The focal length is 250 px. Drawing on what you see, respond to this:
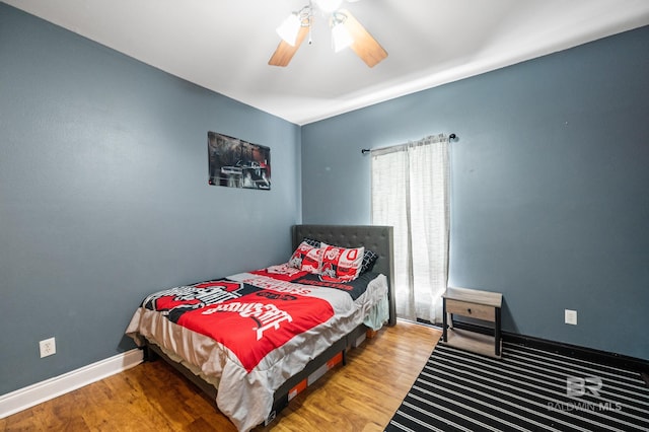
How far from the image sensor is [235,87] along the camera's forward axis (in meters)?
2.77

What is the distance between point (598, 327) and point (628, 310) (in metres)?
0.23

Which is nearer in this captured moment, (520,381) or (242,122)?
(520,381)

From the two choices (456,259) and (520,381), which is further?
(456,259)

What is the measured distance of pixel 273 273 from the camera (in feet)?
9.80

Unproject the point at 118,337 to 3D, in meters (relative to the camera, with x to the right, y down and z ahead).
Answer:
(-1.74, 1.02, 2.14)

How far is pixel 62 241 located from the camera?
6.17 ft

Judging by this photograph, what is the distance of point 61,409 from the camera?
1718mm

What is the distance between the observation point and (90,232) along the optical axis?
200 cm

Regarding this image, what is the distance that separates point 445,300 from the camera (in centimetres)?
241

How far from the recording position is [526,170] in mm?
2373

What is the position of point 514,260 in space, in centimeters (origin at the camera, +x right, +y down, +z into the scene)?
(182, 42, 243)

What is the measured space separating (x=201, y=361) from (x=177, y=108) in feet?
7.65

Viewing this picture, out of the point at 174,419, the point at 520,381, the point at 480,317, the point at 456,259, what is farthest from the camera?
the point at 456,259

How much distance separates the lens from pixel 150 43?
6.75 ft

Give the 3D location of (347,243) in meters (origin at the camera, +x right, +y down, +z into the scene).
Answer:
(0.30, 0.36, 3.31)

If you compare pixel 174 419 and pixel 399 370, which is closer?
pixel 174 419

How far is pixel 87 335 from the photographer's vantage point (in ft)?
6.55

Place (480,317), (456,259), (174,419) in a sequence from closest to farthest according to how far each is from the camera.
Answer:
(174,419), (480,317), (456,259)

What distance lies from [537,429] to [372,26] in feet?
9.31

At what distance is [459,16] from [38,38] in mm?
3012

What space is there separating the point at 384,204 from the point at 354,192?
0.48m

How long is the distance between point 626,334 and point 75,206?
174 inches
